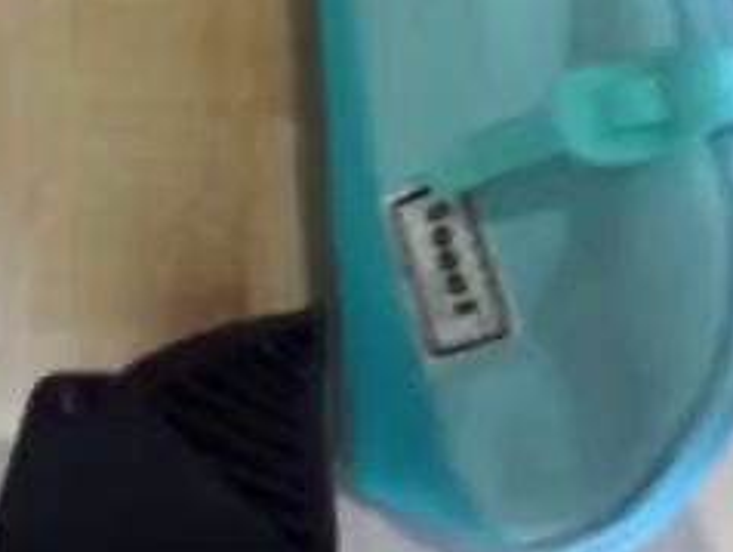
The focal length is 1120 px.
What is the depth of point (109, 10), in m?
0.249
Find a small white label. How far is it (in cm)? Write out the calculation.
Pixel: (448, 257)
Edge pixels: (428, 193), (472, 347)
Apparent span = sqrt((472 - 428)^2 + (347 - 193)^2) = 160 px
Physical span ≈ 3.1 cm
Distance from the camera = focal length * physical span / apparent span = 1120 * 3.1 / 160 = 21.7 cm
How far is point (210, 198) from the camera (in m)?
0.245
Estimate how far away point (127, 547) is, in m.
0.126
